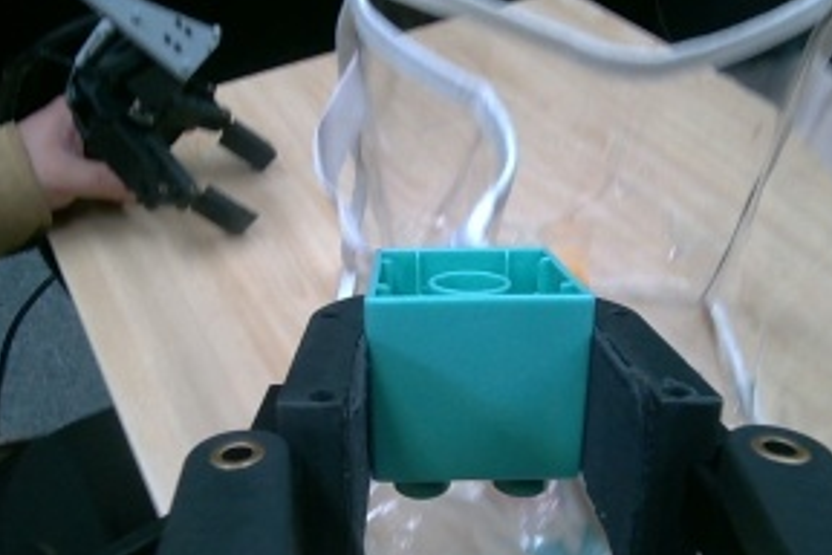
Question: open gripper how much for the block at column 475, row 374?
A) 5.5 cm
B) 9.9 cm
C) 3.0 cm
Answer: C

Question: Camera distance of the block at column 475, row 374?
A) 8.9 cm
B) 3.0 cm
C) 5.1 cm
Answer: A

